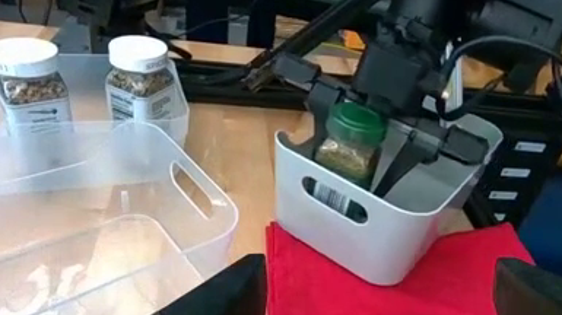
the spot at pixel (517, 247)-the spot at pixel (387, 209) closer to camera: The spot at pixel (387, 209)
farther from viewpoint the spot at pixel (9, 187) vs the grey bin @ (356, 242): The spot at pixel (9, 187)
the spot at pixel (171, 299) camera range: 0.279 metres
the spot at pixel (171, 299)–the green-capped jar @ (355, 143) distance: 0.162 metres
3D distance between the spot at pixel (517, 247) and the grey bin @ (356, 242): 0.153 metres
